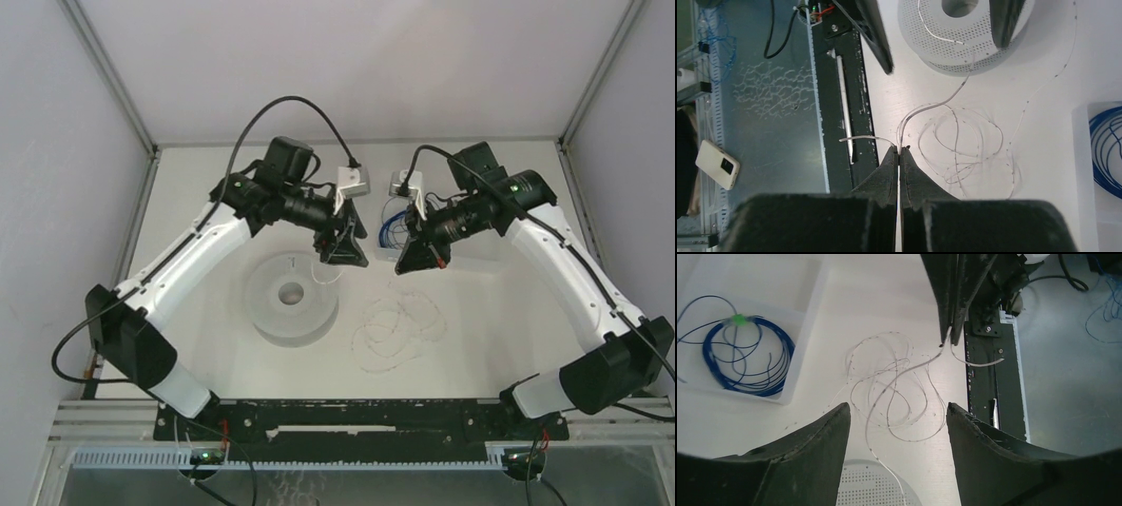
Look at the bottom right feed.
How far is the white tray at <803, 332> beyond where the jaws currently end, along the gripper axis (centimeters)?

23.7 centimeters

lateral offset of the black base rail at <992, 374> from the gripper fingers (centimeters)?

19.3 centimeters to the right

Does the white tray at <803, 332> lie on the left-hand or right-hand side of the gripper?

Left

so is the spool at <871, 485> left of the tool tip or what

Yes

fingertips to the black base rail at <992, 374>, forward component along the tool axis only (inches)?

8.9 inches

